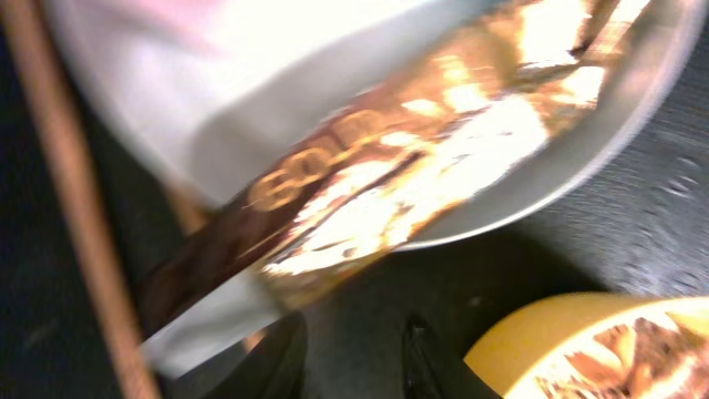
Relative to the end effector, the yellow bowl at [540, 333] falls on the right.
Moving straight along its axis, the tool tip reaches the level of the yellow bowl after 6 millimeters.
